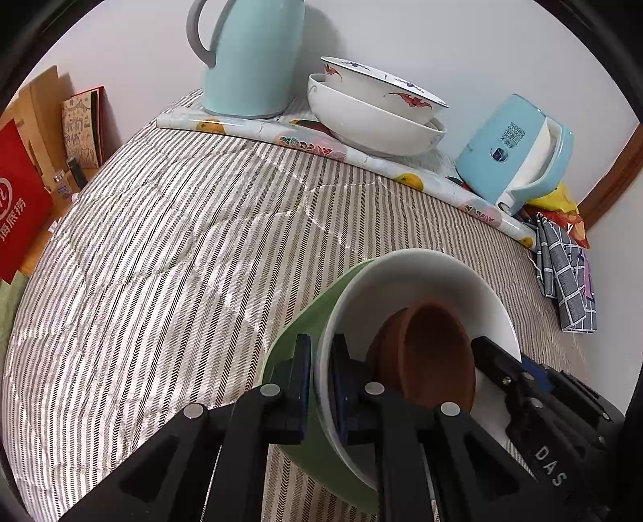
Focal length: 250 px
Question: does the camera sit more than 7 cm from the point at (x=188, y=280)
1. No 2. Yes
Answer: 2

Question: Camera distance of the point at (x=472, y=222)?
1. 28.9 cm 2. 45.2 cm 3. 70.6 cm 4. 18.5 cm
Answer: 1

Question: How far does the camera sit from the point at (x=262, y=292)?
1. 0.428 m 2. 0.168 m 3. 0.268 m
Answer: 2

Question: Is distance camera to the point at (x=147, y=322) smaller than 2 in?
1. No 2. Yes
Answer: 1

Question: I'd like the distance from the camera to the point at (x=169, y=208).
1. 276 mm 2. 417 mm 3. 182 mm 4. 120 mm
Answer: 3

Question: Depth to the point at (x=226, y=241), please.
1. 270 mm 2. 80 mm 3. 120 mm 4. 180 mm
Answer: 4

